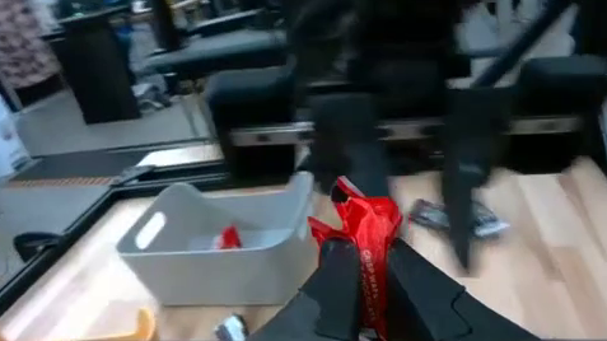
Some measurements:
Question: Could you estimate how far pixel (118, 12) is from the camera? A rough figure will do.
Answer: Approx. 368 cm.

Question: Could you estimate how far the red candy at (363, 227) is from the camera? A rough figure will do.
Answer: Approx. 11 cm.

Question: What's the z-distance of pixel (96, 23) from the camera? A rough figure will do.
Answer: Approx. 357 cm.

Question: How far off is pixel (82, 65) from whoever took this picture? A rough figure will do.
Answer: Approx. 376 cm.

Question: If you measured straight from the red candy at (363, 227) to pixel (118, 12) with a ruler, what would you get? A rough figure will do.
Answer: Approx. 415 cm.

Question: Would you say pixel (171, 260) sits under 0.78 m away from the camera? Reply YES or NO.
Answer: YES.

